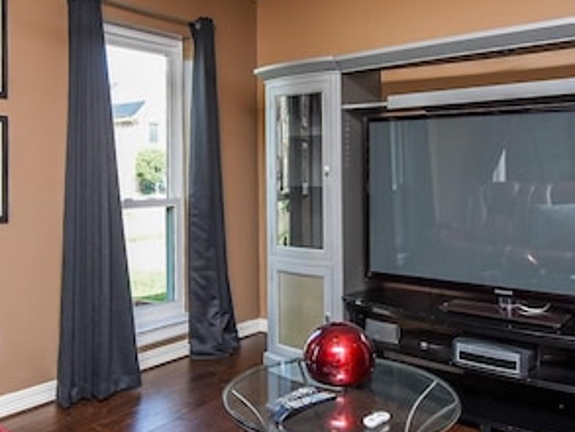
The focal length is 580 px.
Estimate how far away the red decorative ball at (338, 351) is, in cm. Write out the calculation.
Edges: (302, 354), (374, 354)
Actual size across the line of sight ~ 25.8 cm
Size in the image = 374 - 302 = 72 px
Depth = focal length * actual size / size in the image = 580 * 25.8 / 72 = 207.8 cm
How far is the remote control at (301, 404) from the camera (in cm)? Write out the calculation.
Edges: (271, 418), (333, 391)
Actual size across the line of sight ~ 23.0 cm
Size in the image = sqrt((333 - 271)**2 + (418 - 391)**2) = 68 px
Depth = focal length * actual size / size in the image = 580 * 23.0 / 68 = 196.2 cm
